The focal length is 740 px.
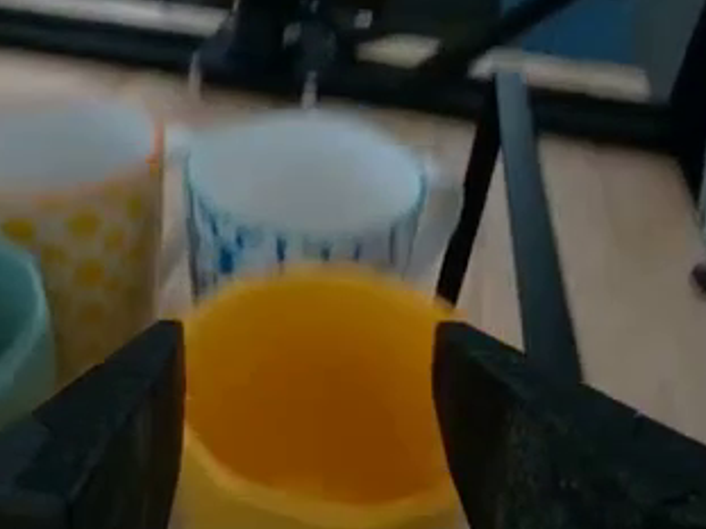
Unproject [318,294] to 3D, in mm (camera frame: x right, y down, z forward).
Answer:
(-11, 9, 222)

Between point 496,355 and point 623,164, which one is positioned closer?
point 496,355

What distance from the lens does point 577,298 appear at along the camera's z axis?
1.535ft

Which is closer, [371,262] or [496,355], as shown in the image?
[496,355]

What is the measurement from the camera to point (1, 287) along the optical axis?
220mm

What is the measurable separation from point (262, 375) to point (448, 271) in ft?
0.392

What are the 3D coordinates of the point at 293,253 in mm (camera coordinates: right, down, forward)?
(-19, -4, 233)

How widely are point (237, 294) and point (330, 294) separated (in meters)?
0.028

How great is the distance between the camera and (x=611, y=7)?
2.118 metres

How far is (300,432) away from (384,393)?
0.113 ft

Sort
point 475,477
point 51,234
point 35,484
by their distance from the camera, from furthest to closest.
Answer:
1. point 51,234
2. point 475,477
3. point 35,484

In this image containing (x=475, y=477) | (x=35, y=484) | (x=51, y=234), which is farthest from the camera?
(x=51, y=234)

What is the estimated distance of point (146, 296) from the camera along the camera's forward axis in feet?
0.955

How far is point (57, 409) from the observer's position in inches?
2.90

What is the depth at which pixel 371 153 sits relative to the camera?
281 millimetres

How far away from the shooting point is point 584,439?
0.074 metres

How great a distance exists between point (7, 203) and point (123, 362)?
6.69 inches

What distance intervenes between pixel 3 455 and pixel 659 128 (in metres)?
0.684

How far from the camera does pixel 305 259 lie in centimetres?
23.4

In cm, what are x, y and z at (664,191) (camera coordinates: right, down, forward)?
(23.5, -5.6, 59.3)

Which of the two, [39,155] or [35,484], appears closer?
[35,484]

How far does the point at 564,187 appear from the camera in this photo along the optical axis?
22.90 inches

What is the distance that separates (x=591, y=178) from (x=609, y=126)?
3.15 inches
